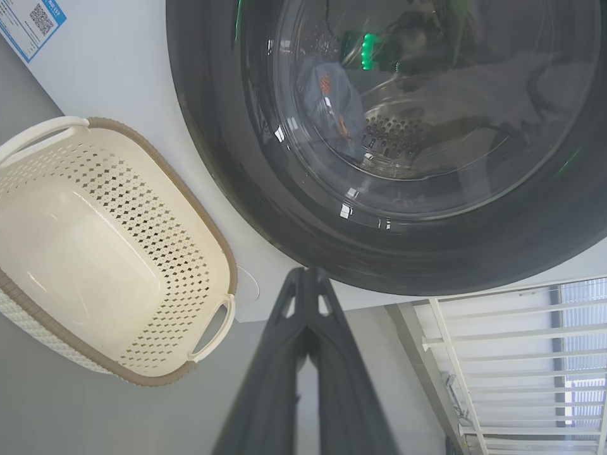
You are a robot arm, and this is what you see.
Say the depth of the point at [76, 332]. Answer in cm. Approx. 37.6 cm.
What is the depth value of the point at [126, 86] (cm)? Approx. 38.5 cm.
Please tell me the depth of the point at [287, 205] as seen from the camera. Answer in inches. Approx. 15.8 in.
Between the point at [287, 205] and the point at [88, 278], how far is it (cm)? Approx. 27.8 cm.
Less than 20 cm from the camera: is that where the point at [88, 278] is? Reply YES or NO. NO.
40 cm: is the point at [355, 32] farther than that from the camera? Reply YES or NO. NO.
